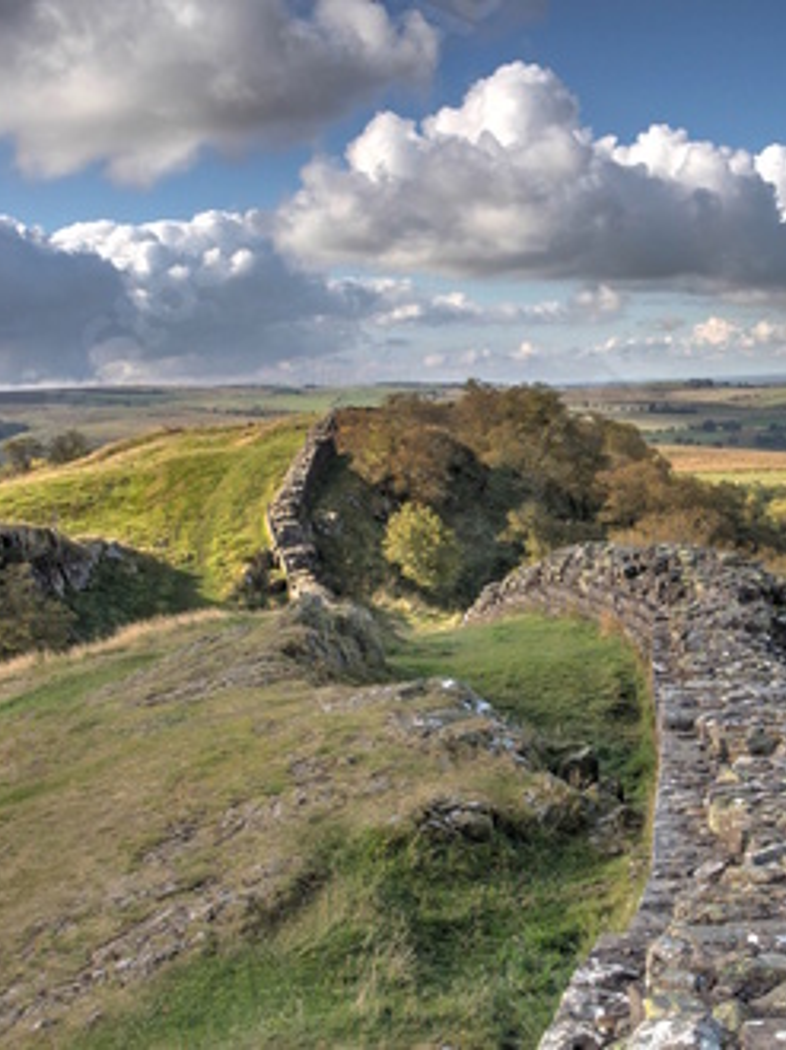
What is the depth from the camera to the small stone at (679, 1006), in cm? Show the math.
Opposite edges: (643, 1012), (706, 1006)
Real span across the view ≈ 37.0 cm
Span in pixels = √((706 - 643)² + (1012 - 1006)²) = 63 px
Focal length ≈ 910 px
Distance = focal length × real span / span in pixels = 910 × 37.0 / 63 = 534.4 cm
